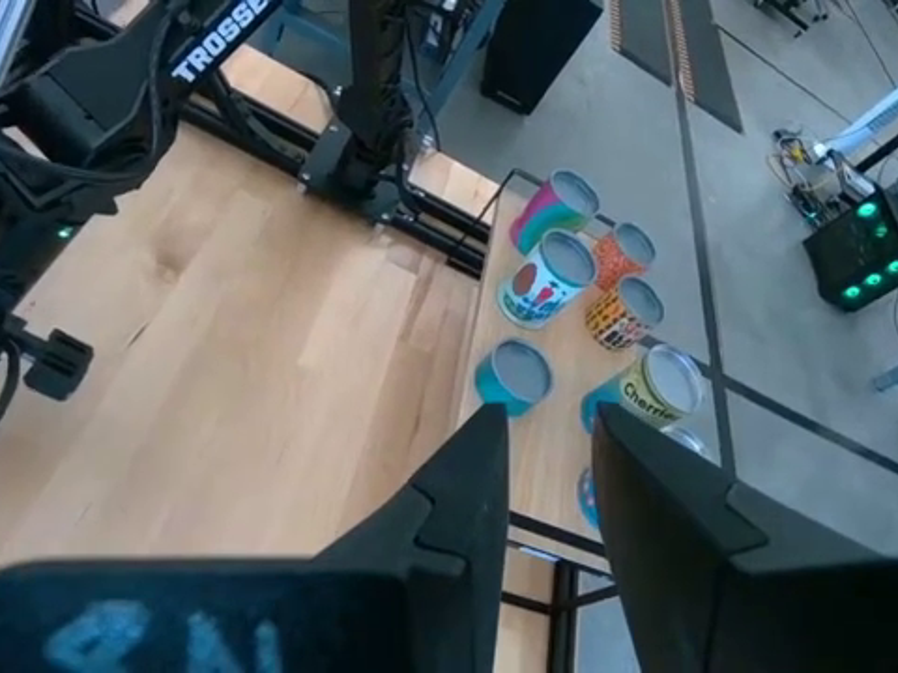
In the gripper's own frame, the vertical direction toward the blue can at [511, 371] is down.
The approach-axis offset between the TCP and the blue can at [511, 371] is 388 millimeters.
